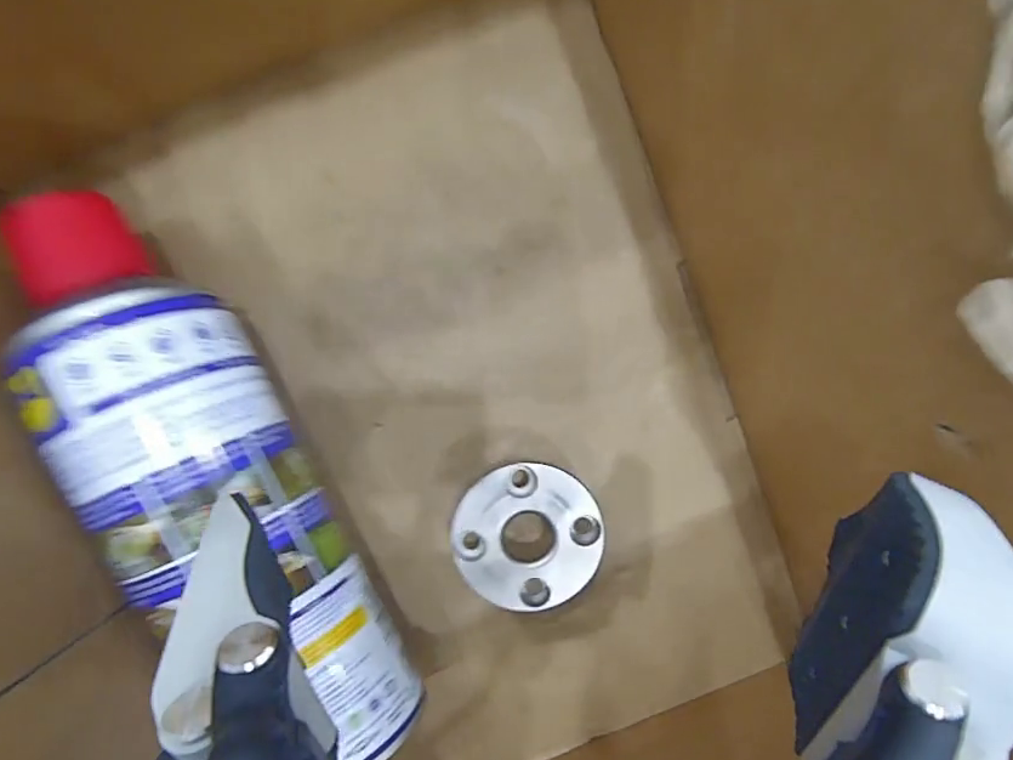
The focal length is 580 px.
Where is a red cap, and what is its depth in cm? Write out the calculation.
Position in the image: (62, 243)
Edges: (9, 260), (130, 224)
Size in the image = √((130 − 9)² + (260 − 224)²) = 126 px
Actual size ≈ 3.3 cm
Depth = focal length × actual size ÷ size in the image = 580 × 3.3 ÷ 126 = 15.2 cm
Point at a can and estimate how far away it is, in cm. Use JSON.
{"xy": [203, 454], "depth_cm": 15.8}
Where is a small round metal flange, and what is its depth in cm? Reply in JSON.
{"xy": [530, 538], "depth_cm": 21.9}
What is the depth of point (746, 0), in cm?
12.3
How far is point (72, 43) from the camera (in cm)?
14.1
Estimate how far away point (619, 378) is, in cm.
22.6
